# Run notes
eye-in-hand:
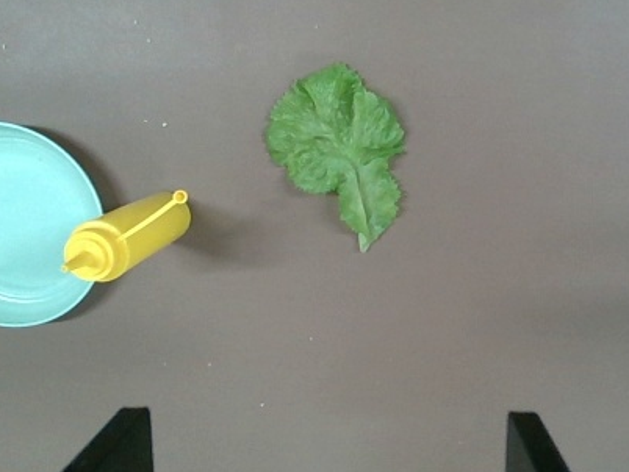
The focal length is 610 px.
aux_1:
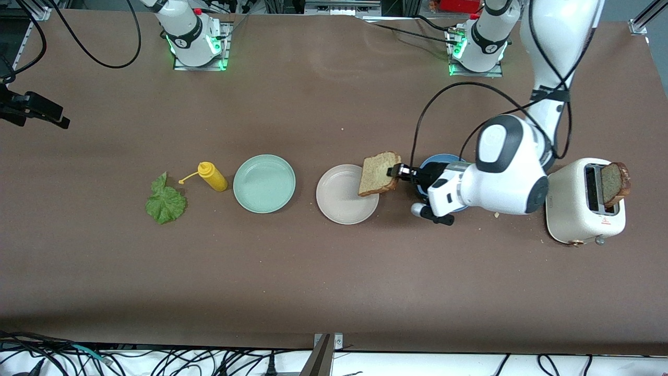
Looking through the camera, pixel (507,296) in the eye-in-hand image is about 57.0 cm away.
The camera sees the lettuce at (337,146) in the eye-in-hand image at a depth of 54.6 cm.
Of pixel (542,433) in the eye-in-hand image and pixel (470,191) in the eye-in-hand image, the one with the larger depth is pixel (470,191) in the eye-in-hand image.
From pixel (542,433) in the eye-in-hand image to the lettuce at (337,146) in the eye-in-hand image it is 43.3 cm.
